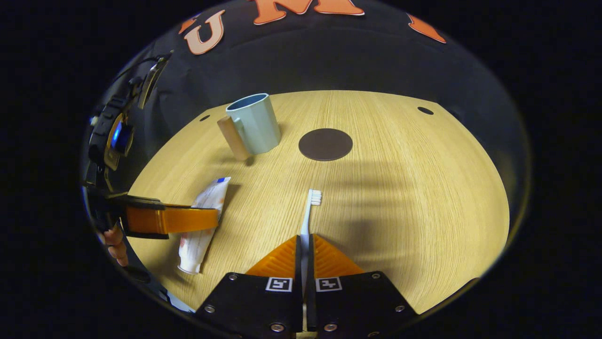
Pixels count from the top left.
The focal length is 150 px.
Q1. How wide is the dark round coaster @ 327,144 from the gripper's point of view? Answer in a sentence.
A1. The estimated width of the dark round coaster @ 327,144 is 8.6 cm.

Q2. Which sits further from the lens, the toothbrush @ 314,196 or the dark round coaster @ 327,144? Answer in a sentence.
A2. Of the dark round coaster @ 327,144 and the toothbrush @ 314,196, the one sitting further away is the dark round coaster.

